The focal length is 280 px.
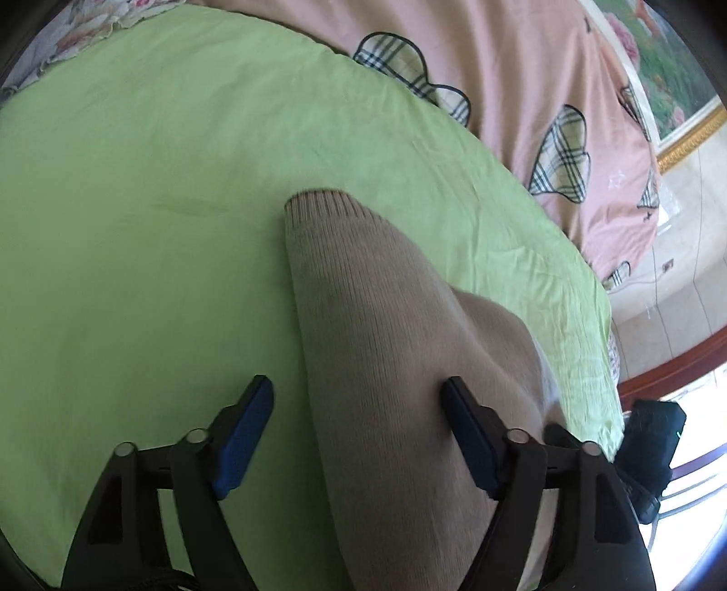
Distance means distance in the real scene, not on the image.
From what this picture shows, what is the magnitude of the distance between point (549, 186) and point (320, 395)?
0.552 metres

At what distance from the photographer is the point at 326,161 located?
18.5cm

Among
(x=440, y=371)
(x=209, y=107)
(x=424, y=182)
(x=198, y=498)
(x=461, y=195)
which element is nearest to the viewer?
(x=198, y=498)

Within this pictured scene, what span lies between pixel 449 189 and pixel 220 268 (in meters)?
0.250

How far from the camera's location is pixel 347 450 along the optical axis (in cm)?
10.1

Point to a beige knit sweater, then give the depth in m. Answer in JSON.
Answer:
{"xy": [363, 295], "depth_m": 0.122}

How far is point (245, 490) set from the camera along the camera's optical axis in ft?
0.306

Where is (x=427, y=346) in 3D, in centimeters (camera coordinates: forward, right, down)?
(12.0, 3.0, 1.8)

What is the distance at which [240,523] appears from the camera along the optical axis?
0.084 metres

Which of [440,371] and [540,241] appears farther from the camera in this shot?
[540,241]

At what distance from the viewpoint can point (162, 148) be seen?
0.118 m

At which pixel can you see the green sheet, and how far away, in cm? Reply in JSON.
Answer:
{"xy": [136, 227], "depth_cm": 10.3}

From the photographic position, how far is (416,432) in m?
0.098

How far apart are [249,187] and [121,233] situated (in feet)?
0.258

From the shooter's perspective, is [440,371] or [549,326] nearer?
[440,371]

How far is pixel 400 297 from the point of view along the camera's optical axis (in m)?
0.127

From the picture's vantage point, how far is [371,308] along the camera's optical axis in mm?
120

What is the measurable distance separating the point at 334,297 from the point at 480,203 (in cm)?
28.2

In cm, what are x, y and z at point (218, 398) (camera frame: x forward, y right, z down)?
(10.2, -5.8, 3.9)
